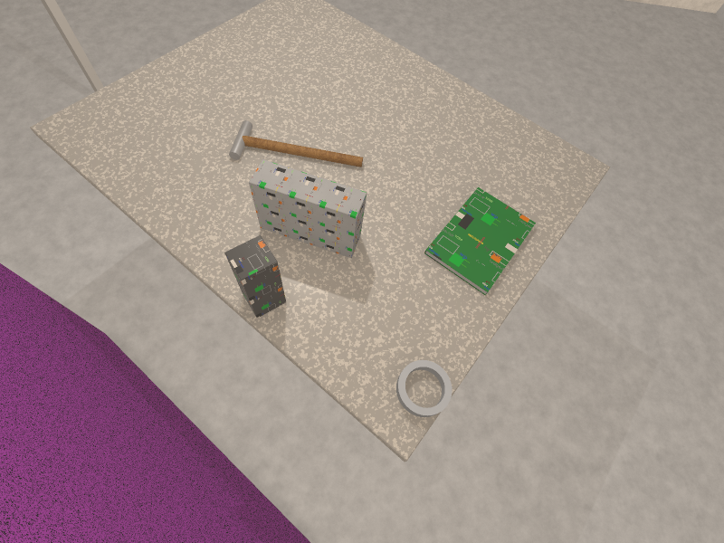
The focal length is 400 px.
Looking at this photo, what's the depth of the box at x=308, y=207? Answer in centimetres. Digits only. 78.5
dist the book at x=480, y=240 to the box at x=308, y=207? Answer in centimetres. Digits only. 40.9
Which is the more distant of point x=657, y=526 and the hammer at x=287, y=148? point x=657, y=526
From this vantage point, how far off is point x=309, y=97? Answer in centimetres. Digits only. 112.6
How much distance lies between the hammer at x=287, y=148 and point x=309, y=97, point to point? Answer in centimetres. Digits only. 22.2
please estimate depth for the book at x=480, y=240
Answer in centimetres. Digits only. 93.3
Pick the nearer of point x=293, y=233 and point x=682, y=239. point x=293, y=233
